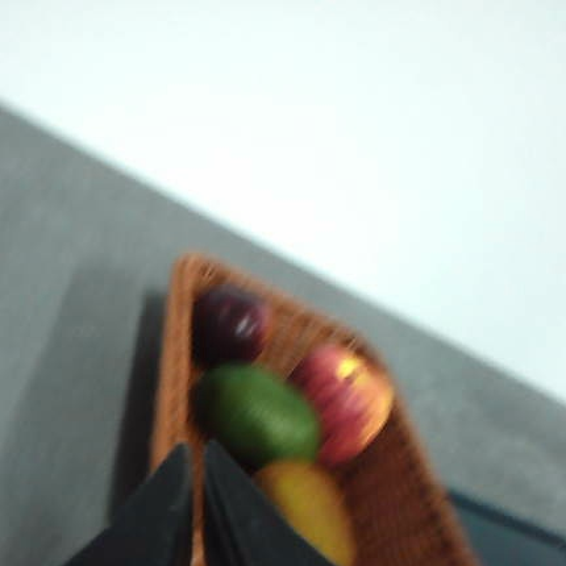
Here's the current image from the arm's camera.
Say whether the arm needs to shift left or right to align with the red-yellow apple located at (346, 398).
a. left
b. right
b
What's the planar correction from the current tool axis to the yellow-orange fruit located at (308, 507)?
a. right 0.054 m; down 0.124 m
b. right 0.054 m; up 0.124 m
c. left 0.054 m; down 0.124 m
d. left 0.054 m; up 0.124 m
a
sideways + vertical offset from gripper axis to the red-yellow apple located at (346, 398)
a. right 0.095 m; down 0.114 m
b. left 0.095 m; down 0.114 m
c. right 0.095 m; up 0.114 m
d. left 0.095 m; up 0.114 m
a
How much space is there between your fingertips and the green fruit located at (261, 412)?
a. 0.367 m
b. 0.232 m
b
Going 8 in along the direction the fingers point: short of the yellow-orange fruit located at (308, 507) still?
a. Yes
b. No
b
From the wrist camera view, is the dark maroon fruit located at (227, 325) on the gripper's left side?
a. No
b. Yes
a
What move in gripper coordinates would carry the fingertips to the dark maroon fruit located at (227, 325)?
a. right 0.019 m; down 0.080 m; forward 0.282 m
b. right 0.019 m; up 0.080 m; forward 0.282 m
a
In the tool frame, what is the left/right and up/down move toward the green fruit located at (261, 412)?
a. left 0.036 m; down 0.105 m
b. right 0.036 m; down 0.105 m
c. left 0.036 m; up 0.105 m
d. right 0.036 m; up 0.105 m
b
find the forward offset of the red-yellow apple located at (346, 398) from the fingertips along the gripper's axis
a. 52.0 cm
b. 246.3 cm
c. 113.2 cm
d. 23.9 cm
d
